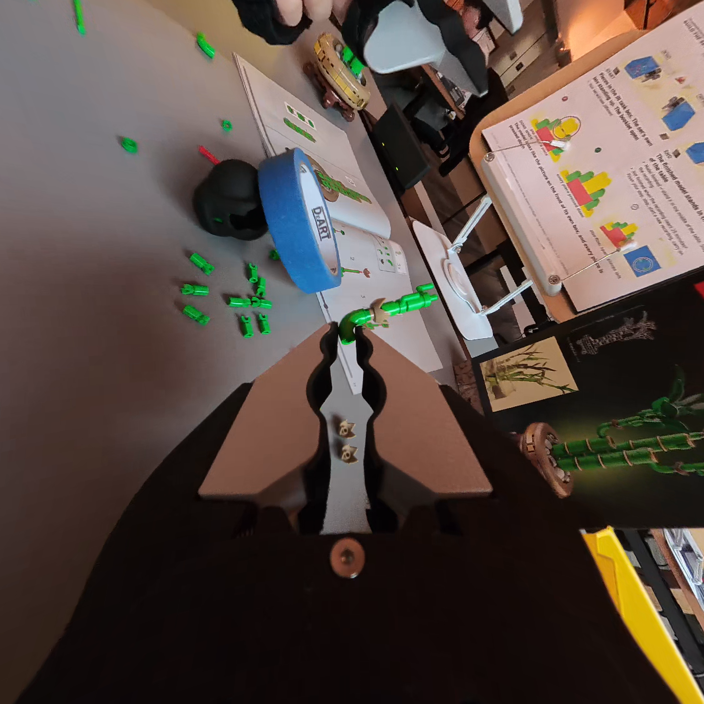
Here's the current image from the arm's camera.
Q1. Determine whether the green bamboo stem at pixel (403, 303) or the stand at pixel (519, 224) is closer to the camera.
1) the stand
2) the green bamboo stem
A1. 2

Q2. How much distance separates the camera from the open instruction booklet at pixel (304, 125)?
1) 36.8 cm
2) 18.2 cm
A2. 1

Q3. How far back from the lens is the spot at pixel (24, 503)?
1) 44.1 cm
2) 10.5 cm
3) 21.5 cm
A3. 2

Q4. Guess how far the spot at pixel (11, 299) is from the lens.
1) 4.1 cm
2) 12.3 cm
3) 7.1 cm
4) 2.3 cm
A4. 2

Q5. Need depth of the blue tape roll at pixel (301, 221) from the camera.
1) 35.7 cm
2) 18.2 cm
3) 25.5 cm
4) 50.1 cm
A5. 2

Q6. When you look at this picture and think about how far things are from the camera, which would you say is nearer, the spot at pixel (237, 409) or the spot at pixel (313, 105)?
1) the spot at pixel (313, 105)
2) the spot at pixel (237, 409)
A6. 2

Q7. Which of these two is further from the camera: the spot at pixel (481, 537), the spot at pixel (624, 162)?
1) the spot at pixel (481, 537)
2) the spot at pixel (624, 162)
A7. 2

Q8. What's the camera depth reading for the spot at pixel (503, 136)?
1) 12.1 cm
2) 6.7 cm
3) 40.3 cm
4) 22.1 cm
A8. 3

